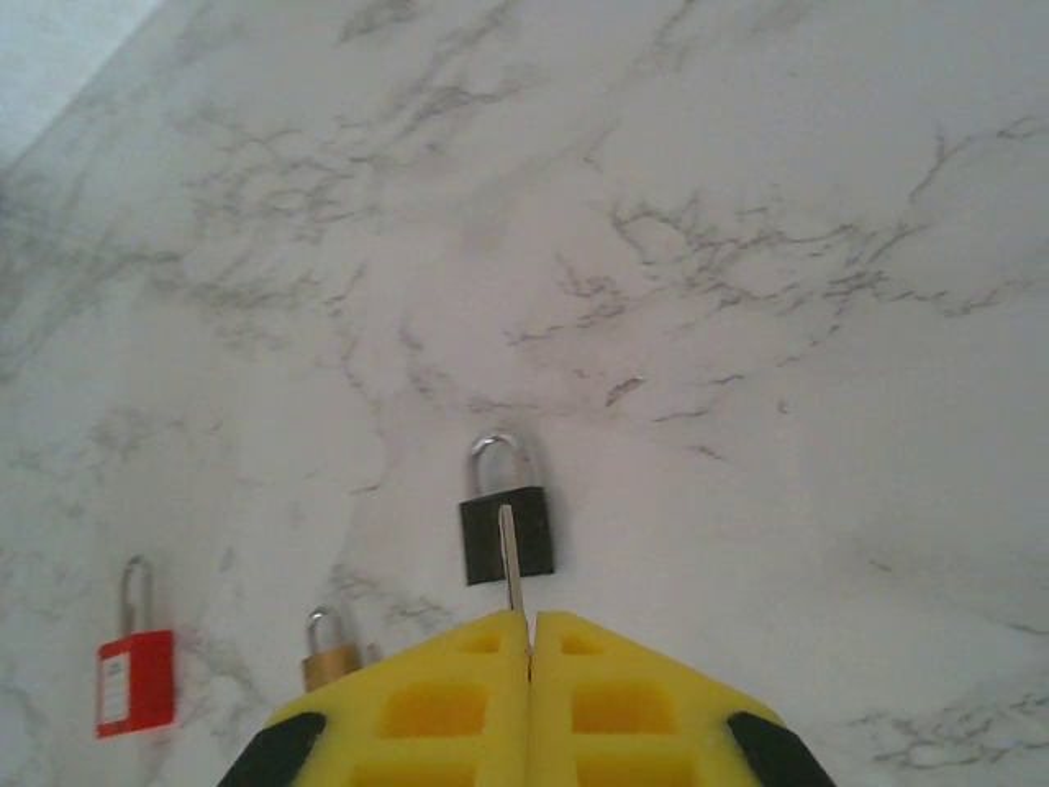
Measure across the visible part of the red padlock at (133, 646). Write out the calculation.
Real size: about 3.7 cm
Edge pixels: (102, 646), (172, 646)
Apparent size = 172 - 102 = 70 px
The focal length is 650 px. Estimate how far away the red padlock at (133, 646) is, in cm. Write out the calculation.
Depth = focal length * real size / apparent size = 650 * 3.7 / 70 = 34.4 cm
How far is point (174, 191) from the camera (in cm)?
42.4
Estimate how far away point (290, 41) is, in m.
0.37
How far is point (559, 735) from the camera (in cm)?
6.1
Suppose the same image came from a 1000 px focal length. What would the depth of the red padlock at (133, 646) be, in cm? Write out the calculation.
Depth = focal length * real size / apparent size = 1000 * 3.7 / 70 = 52.9 cm
